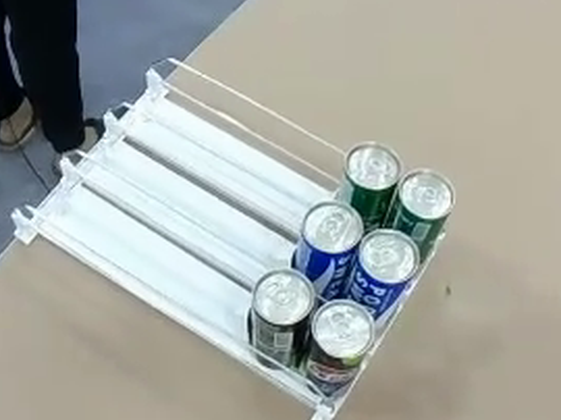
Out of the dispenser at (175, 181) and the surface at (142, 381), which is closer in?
The surface at (142, 381).
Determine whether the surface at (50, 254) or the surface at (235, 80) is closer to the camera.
The surface at (50, 254).
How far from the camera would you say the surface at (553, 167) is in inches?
33.8 inches.
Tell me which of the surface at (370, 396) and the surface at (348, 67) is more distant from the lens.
The surface at (348, 67).
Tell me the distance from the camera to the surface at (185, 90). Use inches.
34.4 inches.
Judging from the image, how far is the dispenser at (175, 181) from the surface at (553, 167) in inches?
17.5 inches.
